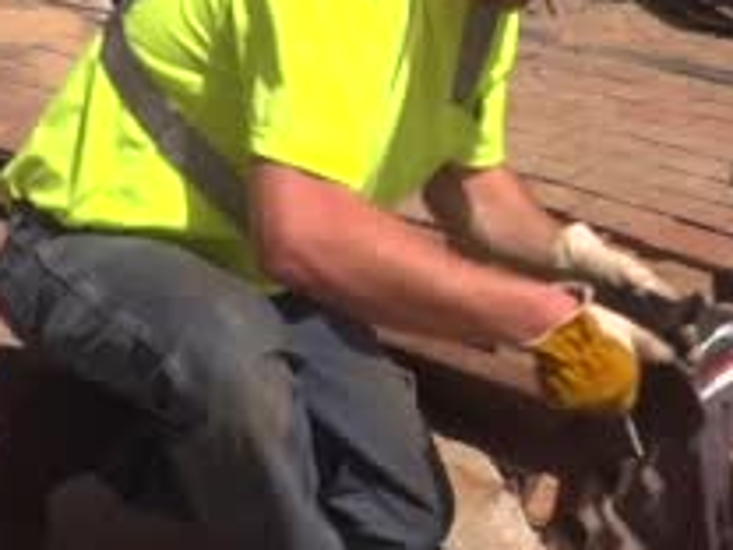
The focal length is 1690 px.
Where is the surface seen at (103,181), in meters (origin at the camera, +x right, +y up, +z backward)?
(-0.44, 0.16, -2.95)

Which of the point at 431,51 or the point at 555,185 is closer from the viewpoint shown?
the point at 431,51

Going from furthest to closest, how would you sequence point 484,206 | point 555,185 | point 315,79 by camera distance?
point 555,185
point 484,206
point 315,79

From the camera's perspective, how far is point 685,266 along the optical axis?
14.5ft

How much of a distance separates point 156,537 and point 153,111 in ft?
3.38

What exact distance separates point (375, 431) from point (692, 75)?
3386mm

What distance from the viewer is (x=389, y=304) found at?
8.56 feet

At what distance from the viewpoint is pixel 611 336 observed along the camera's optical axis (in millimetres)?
2712

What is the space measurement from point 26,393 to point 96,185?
0.51 meters

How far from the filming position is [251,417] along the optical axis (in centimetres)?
269

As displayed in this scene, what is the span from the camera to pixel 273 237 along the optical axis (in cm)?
259

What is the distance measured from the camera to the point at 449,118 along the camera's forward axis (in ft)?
10.0

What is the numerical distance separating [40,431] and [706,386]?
124 cm

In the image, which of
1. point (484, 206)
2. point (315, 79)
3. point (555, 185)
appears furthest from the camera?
point (555, 185)

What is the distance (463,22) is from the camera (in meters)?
2.88

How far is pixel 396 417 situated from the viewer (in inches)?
119

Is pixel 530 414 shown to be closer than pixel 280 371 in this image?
No

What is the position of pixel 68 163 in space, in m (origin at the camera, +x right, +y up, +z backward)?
(-0.50, 0.19, -3.03)

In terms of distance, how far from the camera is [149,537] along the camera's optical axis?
11.7ft

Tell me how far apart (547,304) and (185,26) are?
758 mm

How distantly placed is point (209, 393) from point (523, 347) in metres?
0.49

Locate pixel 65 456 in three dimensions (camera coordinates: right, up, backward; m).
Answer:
(-0.56, -0.34, -3.30)
